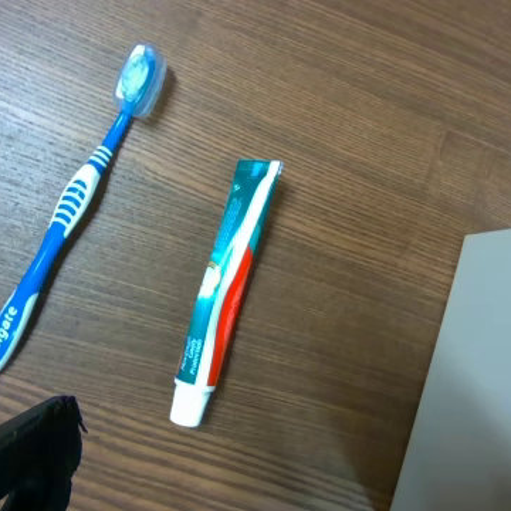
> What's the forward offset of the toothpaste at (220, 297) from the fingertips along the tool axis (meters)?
approximately 0.130 m
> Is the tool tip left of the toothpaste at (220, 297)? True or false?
false
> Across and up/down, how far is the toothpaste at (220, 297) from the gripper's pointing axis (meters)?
left by 0.042 m / down by 0.049 m
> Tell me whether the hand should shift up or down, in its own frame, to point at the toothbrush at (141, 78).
up
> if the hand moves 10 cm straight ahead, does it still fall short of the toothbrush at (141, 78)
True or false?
true
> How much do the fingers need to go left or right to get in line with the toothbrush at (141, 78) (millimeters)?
left by 81 mm
